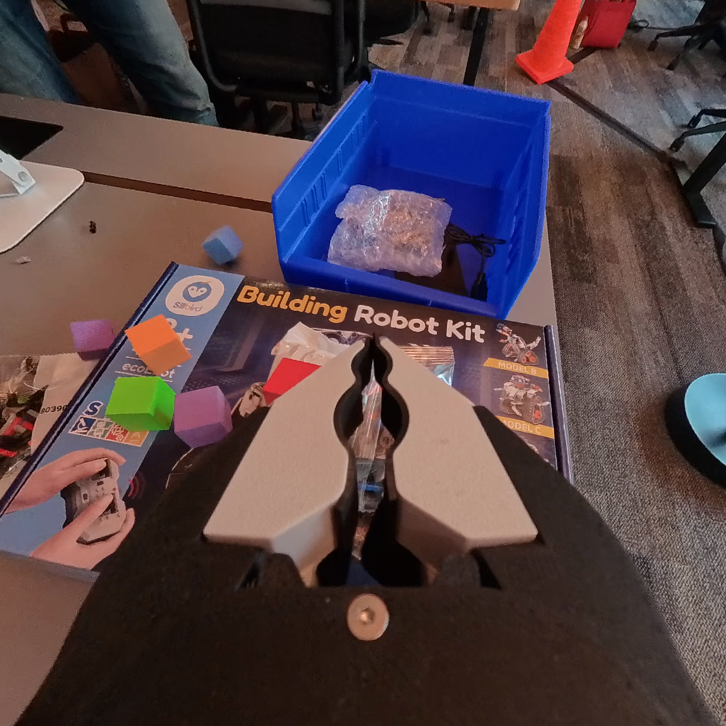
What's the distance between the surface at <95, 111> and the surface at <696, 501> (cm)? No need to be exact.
160 cm.

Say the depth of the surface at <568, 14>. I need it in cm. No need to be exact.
223 cm.

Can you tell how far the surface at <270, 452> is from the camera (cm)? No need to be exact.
8 cm.

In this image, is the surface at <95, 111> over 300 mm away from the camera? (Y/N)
Y.

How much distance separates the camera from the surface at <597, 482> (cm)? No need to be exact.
98 cm.

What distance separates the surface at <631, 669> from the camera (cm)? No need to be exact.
5 cm.

